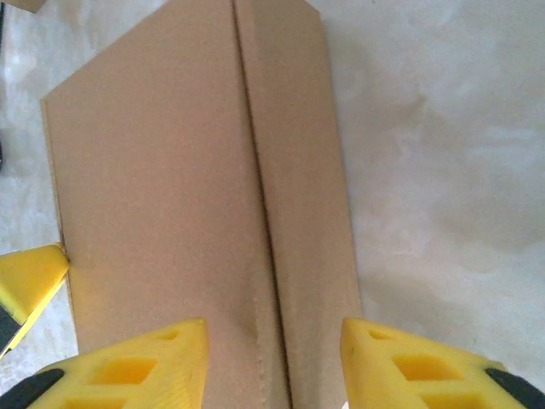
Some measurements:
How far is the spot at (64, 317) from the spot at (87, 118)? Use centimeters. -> Around 24.5 cm
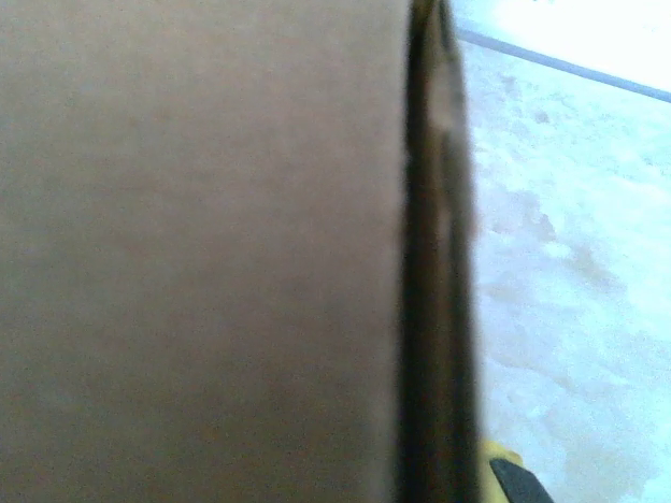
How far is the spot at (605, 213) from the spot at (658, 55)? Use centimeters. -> Around 20.5 cm
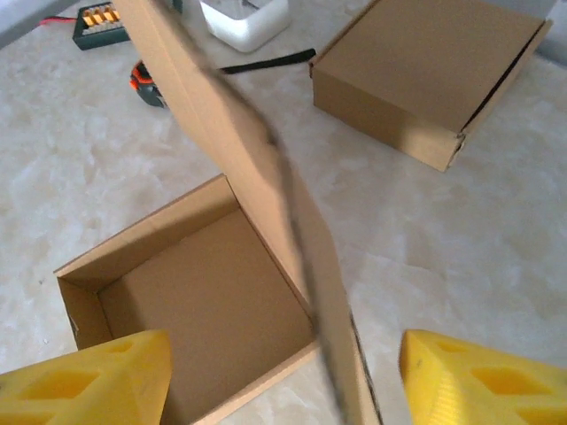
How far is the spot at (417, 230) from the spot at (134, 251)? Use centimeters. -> Around 23.8 cm
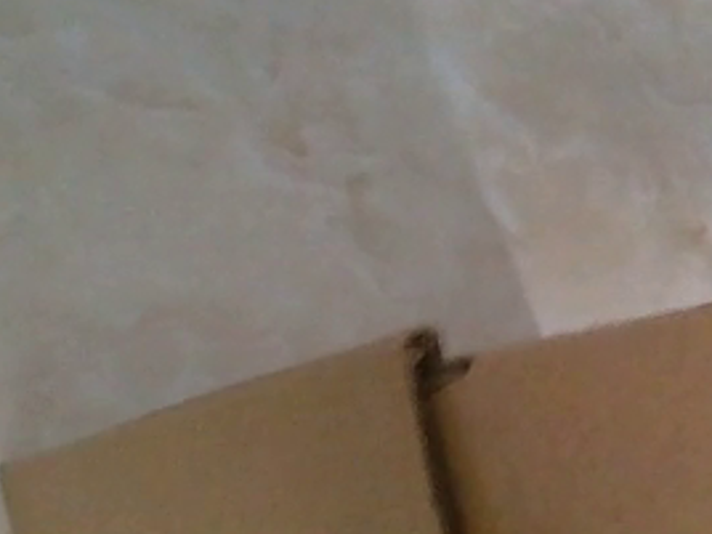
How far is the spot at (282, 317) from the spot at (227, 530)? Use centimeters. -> Around 11.8 cm
